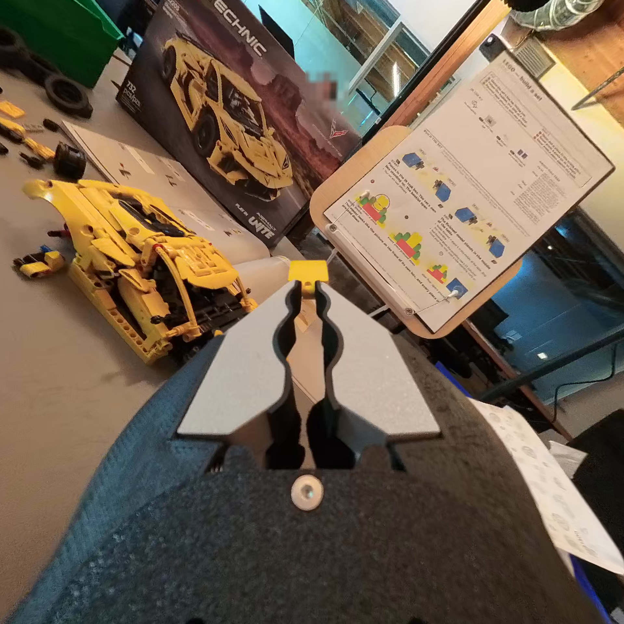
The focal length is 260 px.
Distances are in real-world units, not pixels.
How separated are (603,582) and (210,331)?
1.227m

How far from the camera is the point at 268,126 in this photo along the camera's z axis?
0.462 meters

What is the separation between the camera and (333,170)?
1.552ft

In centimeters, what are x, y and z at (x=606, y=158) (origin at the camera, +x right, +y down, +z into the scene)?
(52.2, -27.2, 46.4)

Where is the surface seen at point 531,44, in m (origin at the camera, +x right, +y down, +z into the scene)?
(2.258, -2.753, 2.693)

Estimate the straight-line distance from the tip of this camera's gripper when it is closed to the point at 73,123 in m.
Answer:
0.451

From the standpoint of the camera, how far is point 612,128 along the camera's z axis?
8.881ft

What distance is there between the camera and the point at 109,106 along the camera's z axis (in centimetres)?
45.8

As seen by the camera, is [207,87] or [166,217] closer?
[166,217]

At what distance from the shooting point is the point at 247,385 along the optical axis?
76mm

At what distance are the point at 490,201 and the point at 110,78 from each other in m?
0.780

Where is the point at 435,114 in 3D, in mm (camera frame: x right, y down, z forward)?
(217, -346, 459)

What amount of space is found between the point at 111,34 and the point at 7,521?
0.621 metres

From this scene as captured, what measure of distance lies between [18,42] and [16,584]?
0.537 metres

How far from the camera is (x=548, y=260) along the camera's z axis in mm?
3588

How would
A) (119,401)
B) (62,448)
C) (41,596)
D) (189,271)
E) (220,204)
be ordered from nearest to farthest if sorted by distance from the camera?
(41,596) → (62,448) → (119,401) → (189,271) → (220,204)

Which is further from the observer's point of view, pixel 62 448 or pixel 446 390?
pixel 62 448

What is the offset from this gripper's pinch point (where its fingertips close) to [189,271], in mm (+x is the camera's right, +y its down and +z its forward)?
(-102, -18, 67)

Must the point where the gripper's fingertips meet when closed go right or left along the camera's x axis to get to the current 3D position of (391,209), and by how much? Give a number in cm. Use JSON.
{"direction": "right", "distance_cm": 14.0}

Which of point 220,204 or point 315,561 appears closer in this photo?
point 315,561

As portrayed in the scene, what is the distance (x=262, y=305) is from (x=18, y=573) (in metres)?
0.160

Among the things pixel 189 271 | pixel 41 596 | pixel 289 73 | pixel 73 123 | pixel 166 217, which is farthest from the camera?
pixel 289 73

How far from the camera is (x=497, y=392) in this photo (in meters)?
0.614

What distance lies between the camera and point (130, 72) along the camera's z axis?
0.463 meters

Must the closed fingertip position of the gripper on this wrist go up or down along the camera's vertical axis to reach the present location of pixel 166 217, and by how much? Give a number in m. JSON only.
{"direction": "up", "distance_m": 0.079}

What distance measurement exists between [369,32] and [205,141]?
4453mm

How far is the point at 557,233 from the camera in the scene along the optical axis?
348.3 cm
